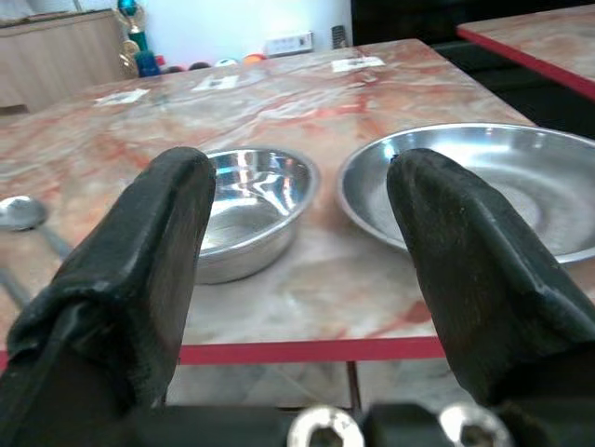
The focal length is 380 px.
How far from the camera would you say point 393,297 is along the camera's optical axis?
21.8cm

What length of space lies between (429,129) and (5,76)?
3.380ft

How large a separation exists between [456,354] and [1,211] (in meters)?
0.411

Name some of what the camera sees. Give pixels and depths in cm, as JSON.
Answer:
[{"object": "bowl", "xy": [246, 201], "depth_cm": 30.1}, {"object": "plate", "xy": [525, 177], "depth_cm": 29.6}]

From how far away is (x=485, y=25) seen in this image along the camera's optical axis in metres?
0.830

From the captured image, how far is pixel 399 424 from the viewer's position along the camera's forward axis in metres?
0.048

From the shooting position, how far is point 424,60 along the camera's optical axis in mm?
703

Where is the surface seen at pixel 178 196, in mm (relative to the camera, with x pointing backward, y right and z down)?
(-69, -22, -4)

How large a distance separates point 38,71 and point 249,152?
99.5cm

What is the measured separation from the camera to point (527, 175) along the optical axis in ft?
0.976

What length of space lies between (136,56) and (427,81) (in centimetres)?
84.1

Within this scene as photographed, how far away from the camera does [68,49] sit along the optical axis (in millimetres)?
1098

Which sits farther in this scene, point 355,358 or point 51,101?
point 51,101

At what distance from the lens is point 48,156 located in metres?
0.530

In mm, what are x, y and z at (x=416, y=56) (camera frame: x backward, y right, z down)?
(-735, 239, -321)

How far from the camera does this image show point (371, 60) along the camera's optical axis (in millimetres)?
758

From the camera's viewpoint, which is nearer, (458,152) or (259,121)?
(458,152)

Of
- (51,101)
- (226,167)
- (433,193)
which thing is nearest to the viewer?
(433,193)
